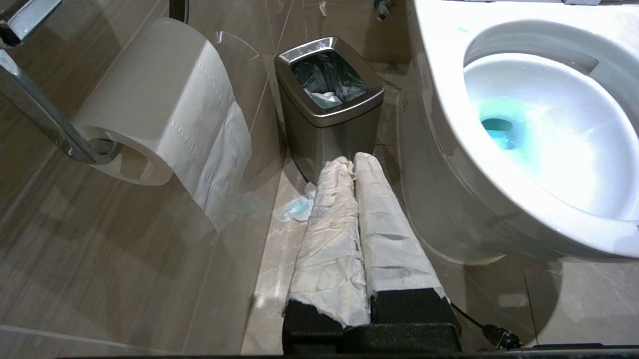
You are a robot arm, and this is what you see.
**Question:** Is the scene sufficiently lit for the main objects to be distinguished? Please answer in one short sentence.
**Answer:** Yes, the scene is lit well enough for the main objects to be clearly distinguished.

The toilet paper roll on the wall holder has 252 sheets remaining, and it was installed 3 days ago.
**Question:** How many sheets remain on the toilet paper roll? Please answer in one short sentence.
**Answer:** The toilet paper roll has 252 sheets remaining.

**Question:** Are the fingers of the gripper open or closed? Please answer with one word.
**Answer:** Closed

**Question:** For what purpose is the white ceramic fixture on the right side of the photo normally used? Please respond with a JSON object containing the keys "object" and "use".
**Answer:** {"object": "toilet", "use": "disposing of human waste by flushing it away"}

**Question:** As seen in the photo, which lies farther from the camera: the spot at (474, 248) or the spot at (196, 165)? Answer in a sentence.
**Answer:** I'd go with the spot at (474, 248).

